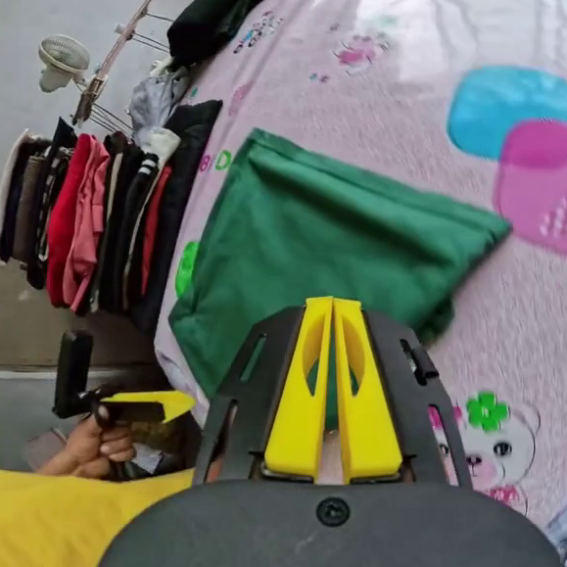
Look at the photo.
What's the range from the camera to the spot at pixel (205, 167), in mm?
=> Approximately 631 mm.
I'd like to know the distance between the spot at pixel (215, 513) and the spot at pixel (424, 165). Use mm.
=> It's about 327 mm.
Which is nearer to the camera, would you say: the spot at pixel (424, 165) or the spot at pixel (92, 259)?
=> The spot at pixel (424, 165) is nearer the lens.
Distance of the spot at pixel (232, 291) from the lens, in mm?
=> Roughly 419 mm.
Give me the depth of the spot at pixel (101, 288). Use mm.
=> Around 640 mm.
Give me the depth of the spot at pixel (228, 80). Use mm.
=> Roughly 672 mm.
